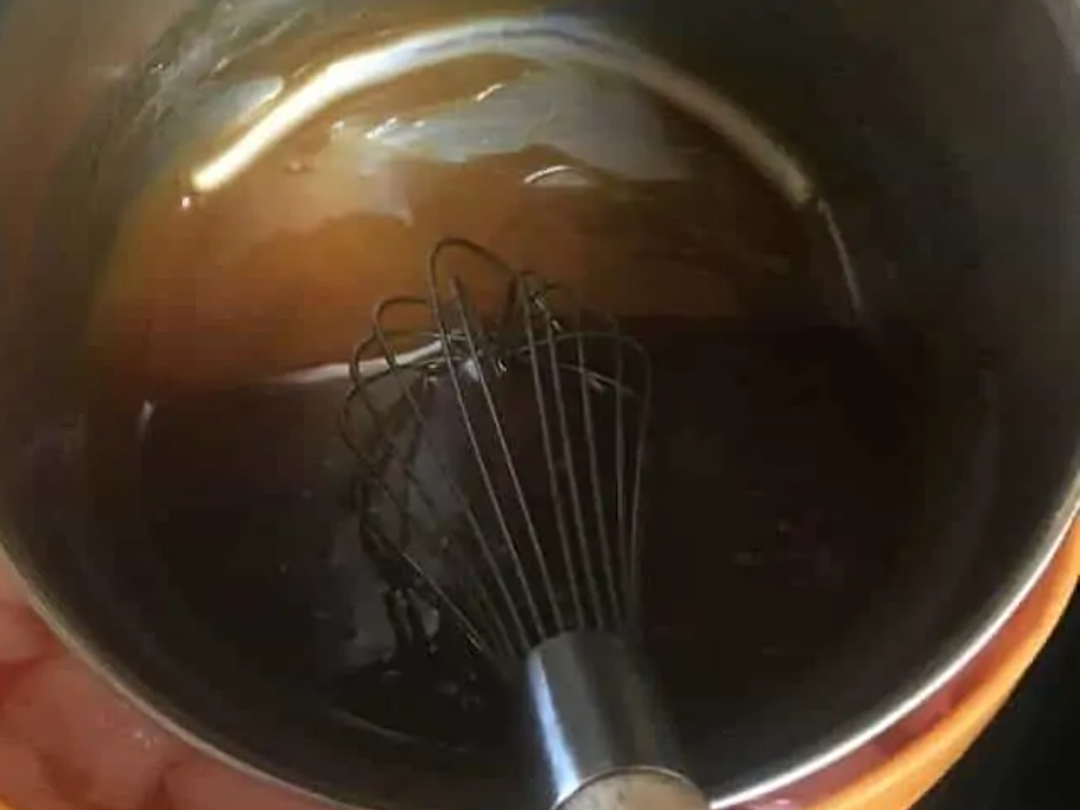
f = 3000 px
closest to lens, point <183, 441> or the metal ferrule on whisk @ <593, 716> = the metal ferrule on whisk @ <593, 716>
point <402, 31> or point <51, 680> nearer camera = point <51, 680>
direct distance the metal ferrule on whisk @ <593, 716>–point <183, 441> = 17 cm
